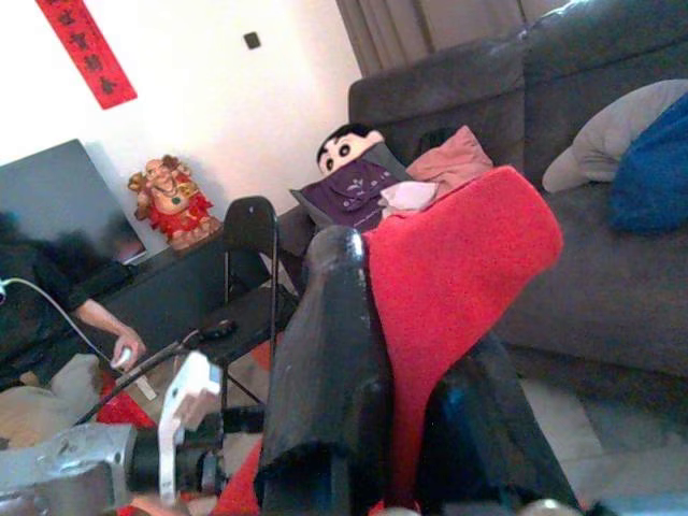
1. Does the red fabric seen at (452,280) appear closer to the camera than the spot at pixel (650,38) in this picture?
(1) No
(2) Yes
2
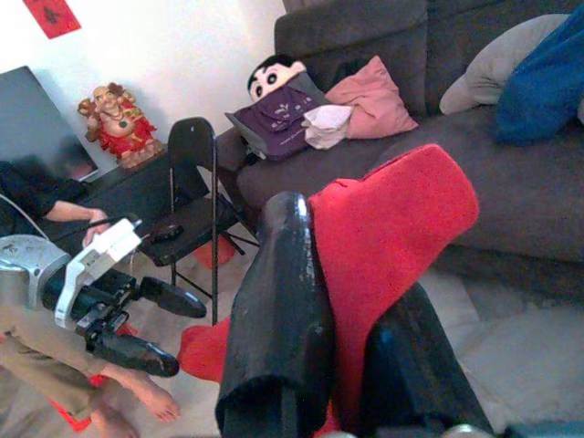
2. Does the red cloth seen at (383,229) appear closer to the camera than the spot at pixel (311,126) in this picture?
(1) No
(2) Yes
2
